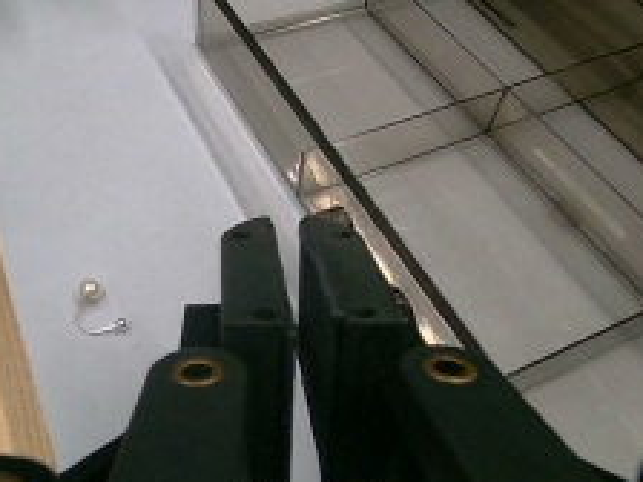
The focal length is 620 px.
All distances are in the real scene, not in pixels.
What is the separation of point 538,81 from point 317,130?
10.5 centimetres

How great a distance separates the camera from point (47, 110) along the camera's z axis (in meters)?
0.183

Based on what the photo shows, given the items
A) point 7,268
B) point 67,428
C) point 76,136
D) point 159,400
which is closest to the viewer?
point 159,400

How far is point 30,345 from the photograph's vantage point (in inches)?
5.42

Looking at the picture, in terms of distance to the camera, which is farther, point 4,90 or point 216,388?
point 4,90

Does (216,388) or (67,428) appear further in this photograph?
(67,428)

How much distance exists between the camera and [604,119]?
210 mm

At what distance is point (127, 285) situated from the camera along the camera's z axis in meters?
0.152

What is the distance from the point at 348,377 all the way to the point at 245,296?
0.016m

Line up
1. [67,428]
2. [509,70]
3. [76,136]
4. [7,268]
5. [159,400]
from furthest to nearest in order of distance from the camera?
[509,70] > [76,136] > [7,268] > [67,428] > [159,400]

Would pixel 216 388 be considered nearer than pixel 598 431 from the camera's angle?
Yes

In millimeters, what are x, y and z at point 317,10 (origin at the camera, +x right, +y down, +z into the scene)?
(-2, -85, 230)

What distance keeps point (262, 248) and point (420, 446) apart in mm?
39

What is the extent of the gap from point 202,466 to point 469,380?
1.19 inches

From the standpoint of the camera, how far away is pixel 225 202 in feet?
0.566

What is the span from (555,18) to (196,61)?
122mm

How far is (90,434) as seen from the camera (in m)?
0.128

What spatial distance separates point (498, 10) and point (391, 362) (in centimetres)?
20.2

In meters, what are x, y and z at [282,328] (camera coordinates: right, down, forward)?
(-0.005, 0.010, 0.074)

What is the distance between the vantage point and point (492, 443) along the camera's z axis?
59 mm

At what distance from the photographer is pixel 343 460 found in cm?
7.8

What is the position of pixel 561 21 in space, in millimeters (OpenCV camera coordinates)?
(79, -74, 220)

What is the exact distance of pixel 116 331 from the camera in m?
0.144
